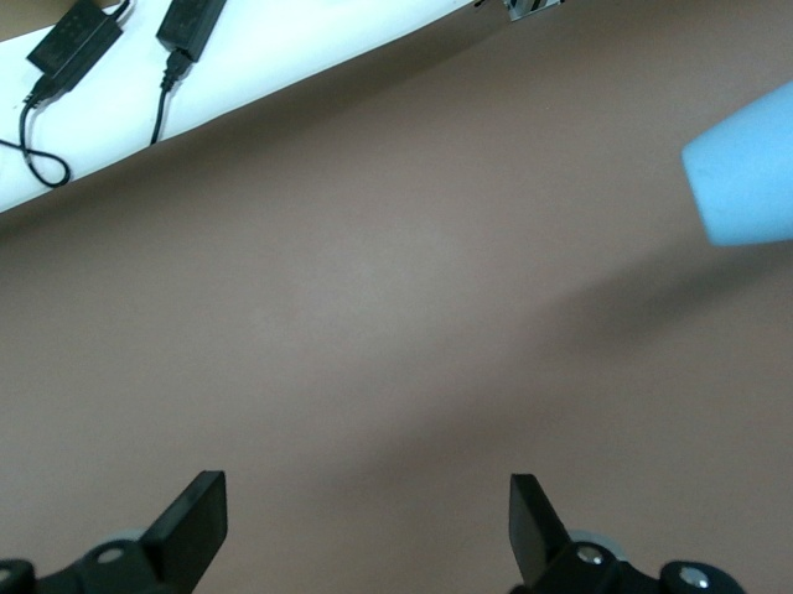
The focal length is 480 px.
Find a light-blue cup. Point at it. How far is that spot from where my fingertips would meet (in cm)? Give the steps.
Where the fingertips would meet: at (370, 483), depth ≈ 16.4 cm
Light-blue cup: at (739, 163), depth ≈ 21.1 cm
Ahead = object depth − fingertip depth = 21.1 − 16.4 = 4.7 cm
Right of the fingertips ≈ 16.1 cm
Down from the fingertips ≈ -12.4 cm
Straight-line distance = √(ahead² + right² + down²) = √(4.7² + 16.1² + (-12.4)²) = 20.9 cm
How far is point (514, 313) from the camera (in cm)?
57.3
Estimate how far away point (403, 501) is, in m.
0.56
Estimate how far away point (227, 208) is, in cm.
57.8
